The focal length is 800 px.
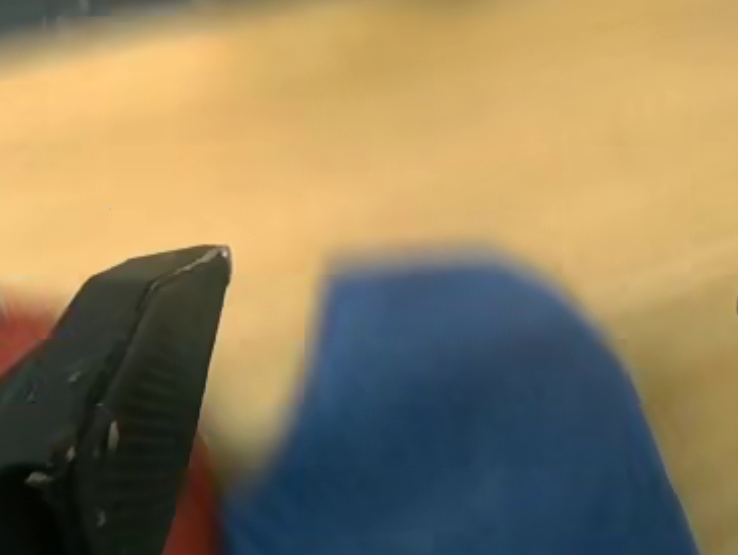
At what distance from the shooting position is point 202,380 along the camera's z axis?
9.1 centimetres

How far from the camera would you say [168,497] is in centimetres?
8.1

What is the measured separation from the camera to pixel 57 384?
69 millimetres

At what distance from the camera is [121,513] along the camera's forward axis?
72mm

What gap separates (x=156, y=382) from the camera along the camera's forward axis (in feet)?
0.254

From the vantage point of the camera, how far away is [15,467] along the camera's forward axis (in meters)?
0.062

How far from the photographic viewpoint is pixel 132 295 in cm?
8.1

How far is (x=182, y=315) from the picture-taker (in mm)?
85

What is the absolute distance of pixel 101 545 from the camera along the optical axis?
0.069m
